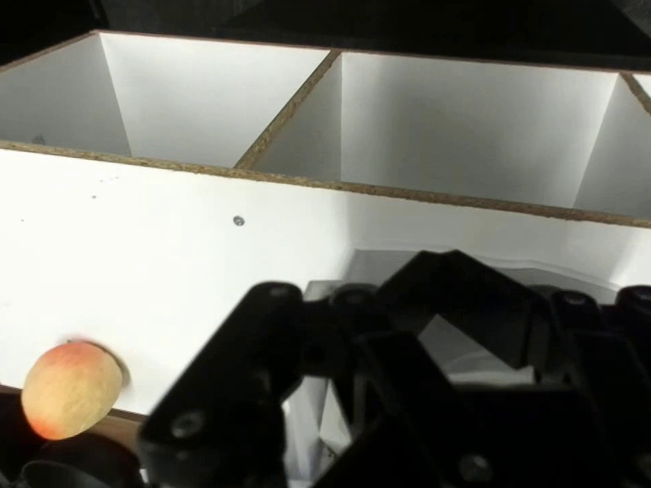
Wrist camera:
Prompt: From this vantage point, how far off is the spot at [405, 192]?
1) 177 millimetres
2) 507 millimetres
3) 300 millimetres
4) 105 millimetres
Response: 3

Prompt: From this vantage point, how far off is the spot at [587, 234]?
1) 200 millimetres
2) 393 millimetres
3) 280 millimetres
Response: 3

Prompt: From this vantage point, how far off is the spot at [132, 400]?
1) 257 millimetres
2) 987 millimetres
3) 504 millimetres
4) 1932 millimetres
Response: 3

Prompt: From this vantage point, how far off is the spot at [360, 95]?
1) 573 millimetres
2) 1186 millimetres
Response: 1

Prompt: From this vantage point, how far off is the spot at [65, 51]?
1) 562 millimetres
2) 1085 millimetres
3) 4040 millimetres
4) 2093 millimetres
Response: 1

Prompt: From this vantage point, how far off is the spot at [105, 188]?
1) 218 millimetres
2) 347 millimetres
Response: 2

